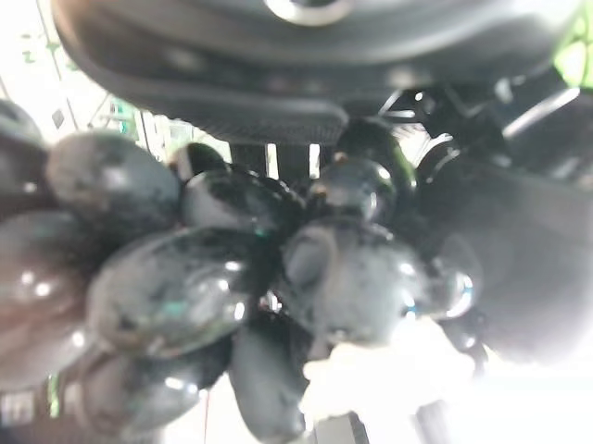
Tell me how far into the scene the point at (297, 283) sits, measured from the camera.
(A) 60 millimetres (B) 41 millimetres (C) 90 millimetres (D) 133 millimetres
(A) 60 millimetres
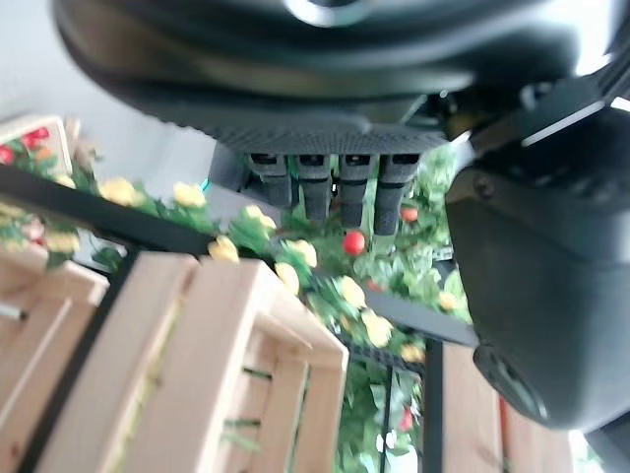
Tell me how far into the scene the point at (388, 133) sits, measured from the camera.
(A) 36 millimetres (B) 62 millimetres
(B) 62 millimetres
